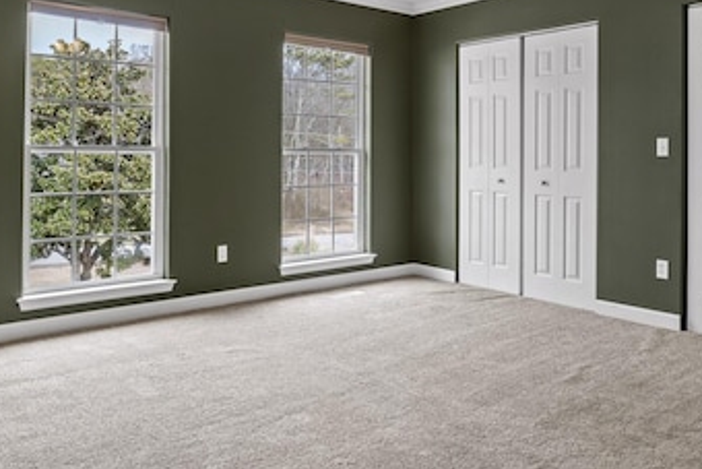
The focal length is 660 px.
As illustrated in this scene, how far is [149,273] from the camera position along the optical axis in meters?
4.75

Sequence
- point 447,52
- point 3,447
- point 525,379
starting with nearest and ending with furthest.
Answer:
point 3,447
point 525,379
point 447,52

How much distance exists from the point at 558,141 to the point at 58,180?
11.9ft

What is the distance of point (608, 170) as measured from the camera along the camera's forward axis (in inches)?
189

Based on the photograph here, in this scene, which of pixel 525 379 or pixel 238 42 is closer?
pixel 525 379

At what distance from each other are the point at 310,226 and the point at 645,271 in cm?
258

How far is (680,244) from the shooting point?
177 inches

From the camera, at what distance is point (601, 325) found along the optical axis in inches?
182

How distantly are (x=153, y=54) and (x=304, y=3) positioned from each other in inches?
55.5

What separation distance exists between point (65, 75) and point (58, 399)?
2127 millimetres

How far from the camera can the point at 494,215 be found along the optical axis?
562 centimetres

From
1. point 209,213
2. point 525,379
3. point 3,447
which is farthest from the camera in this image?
point 209,213

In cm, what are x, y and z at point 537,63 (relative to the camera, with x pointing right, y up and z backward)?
(148, 137, -518)

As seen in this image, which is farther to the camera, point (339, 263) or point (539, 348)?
point (339, 263)

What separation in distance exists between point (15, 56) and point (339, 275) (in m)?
3.06

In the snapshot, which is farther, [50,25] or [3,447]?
[50,25]

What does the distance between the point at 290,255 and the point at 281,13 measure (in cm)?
198

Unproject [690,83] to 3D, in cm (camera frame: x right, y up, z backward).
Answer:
(223, 100, -433)

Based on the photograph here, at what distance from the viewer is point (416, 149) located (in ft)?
20.4

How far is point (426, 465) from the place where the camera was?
2.60 meters

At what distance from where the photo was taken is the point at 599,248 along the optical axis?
491 cm

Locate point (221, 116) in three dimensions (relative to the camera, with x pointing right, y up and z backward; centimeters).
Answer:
(-97, 90, -490)

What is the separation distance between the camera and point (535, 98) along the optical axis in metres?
5.22
